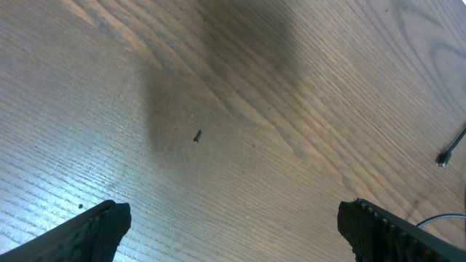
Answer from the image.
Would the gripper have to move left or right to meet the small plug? Right
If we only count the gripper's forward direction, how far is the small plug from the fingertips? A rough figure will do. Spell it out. Two hundred thirty-one millimetres
